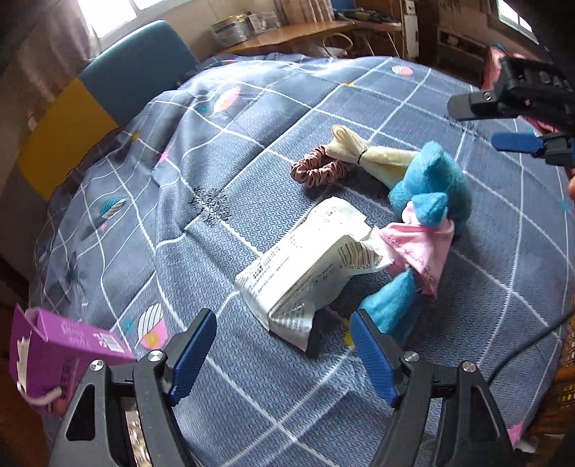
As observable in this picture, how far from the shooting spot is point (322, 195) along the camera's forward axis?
21.3 cm

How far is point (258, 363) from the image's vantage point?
159mm

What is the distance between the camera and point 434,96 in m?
0.238

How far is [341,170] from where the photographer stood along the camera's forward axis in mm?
206

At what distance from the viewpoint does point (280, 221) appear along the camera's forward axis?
213 millimetres

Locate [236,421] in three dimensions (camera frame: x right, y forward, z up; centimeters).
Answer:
(-3.8, 13.9, -14.0)

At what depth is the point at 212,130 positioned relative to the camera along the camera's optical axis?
30.7 centimetres

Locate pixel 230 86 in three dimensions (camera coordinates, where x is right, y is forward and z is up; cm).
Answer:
(-9.8, 32.4, 31.2)

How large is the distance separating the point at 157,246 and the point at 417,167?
0.260 meters

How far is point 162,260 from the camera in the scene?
21.1 cm

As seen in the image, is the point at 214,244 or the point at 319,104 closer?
the point at 214,244

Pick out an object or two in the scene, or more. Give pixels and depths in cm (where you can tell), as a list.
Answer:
- purple cardboard box (47, 356)
- pink-brown scrunchie (318, 171): 20.5 cm
- white printed soft packet (309, 266): 13.8 cm
- grey checked bedspread (252, 201): 23.3 cm
- blue plush toy (431, 180): 11.9 cm

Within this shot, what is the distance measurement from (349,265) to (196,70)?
0.847 meters

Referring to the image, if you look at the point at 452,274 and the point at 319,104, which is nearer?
the point at 452,274

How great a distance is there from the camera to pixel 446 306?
0.445ft

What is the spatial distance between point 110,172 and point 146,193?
24.5cm

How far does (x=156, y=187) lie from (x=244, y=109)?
190mm

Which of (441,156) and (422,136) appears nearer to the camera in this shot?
(441,156)
